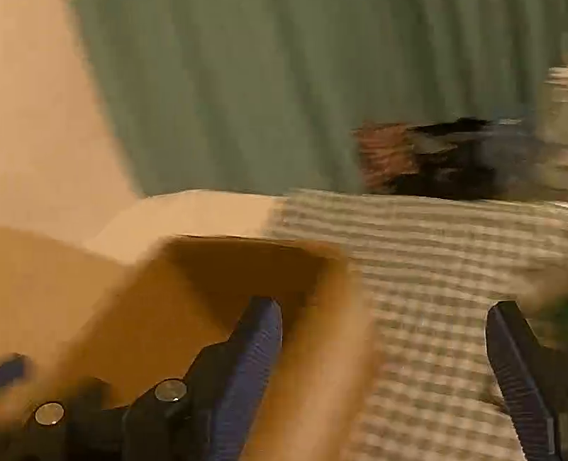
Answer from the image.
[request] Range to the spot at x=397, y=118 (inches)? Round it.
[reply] 80 inches
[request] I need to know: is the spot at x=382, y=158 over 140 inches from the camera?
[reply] nope
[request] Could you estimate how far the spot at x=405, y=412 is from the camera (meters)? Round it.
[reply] 0.35 meters
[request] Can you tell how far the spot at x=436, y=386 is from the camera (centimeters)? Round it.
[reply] 36 centimeters
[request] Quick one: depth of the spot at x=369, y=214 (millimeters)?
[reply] 576 millimeters
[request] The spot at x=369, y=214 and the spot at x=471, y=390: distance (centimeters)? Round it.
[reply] 29 centimeters
